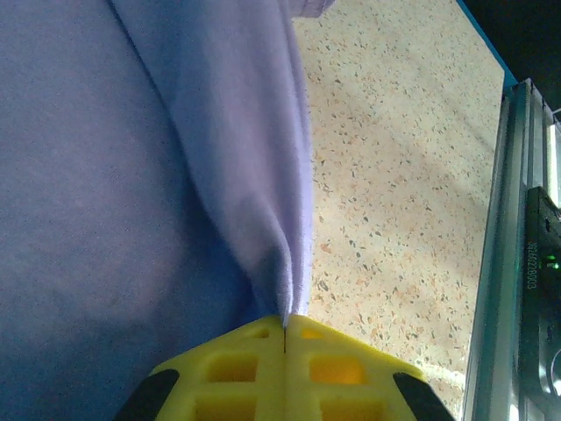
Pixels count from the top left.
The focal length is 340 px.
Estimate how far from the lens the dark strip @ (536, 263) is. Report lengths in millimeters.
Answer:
255 mm.
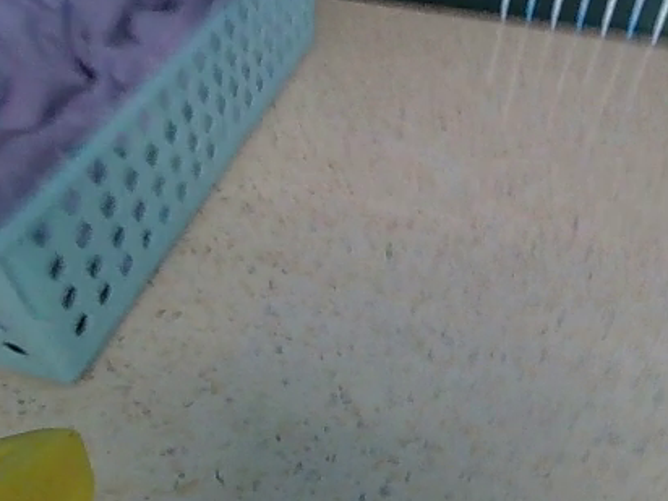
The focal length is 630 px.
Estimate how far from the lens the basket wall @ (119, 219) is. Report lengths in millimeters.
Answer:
234 mm.
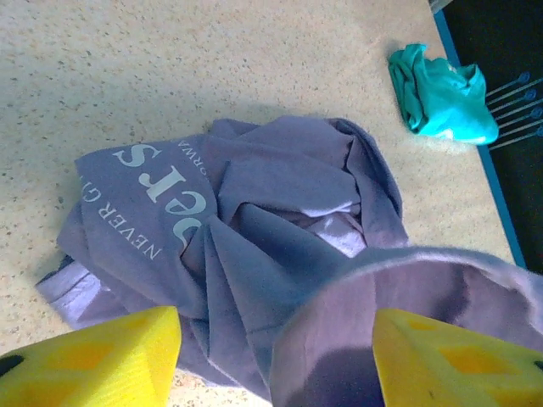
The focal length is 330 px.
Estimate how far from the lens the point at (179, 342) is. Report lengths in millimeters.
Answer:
95 mm.
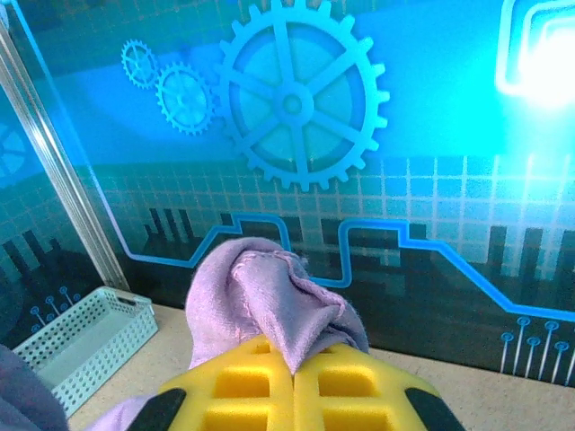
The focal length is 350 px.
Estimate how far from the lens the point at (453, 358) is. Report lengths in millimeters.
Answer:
643 mm.
